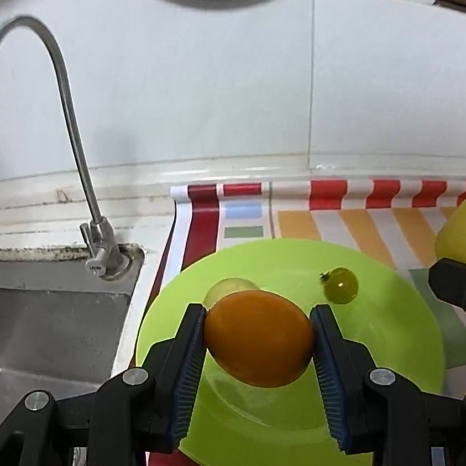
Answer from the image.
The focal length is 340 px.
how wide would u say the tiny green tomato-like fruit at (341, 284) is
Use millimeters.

28 mm

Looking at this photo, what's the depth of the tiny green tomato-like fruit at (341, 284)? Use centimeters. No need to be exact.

26 cm

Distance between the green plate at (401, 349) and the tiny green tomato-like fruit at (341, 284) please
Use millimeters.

69 mm

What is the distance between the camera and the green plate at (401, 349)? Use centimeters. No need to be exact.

22 cm

